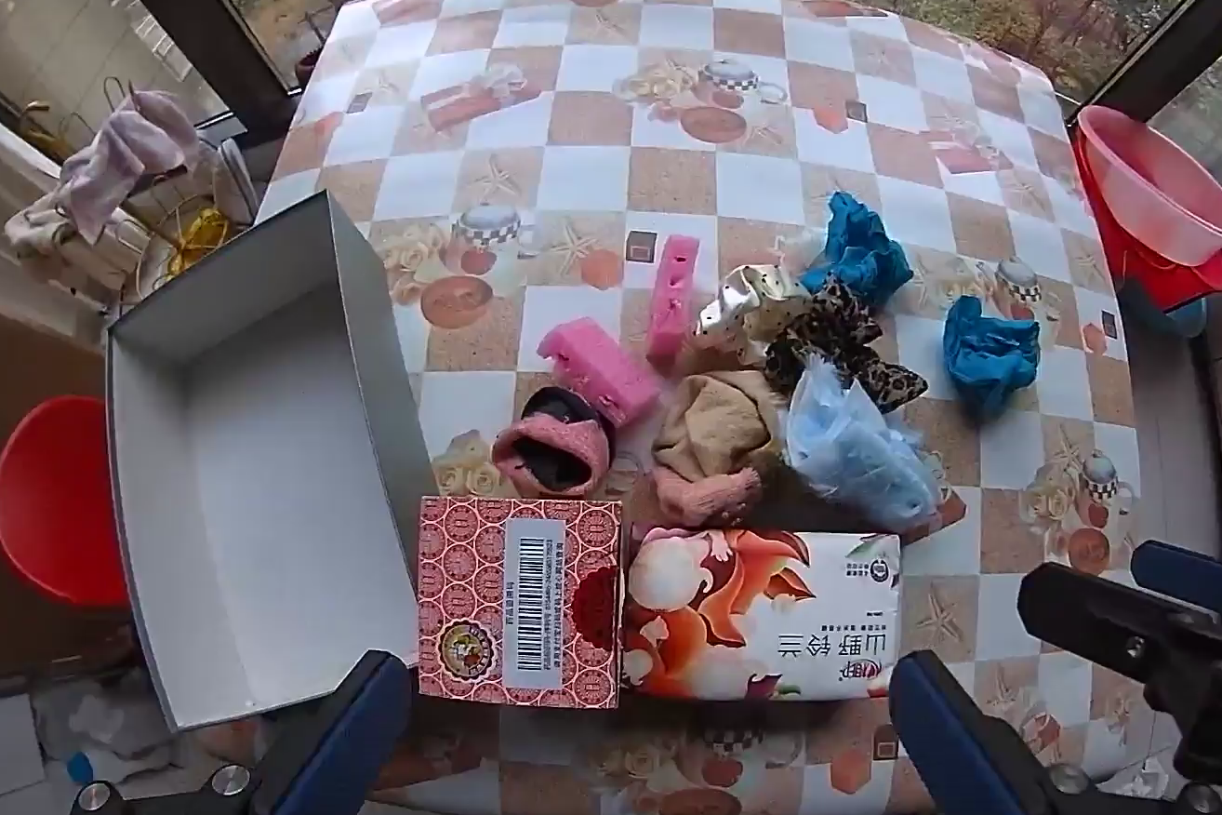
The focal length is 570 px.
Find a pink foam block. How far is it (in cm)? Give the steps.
Position in the image: (587, 355)
Edges: (577, 392), (619, 347)
Size in pixels = sqrt((619 - 577)^2 + (392 - 347)^2) = 62 px
Real size ≈ 3.8 cm
Distance = focal length * real size / size in pixels = 570 * 3.8 / 62 = 34.9 cm
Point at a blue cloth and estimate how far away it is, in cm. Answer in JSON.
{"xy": [871, 263], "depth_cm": 35.3}
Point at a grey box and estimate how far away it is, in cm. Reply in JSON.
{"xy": [272, 474], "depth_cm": 37.1}
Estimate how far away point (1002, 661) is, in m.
0.34
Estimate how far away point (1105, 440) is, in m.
0.37
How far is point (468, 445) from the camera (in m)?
0.38
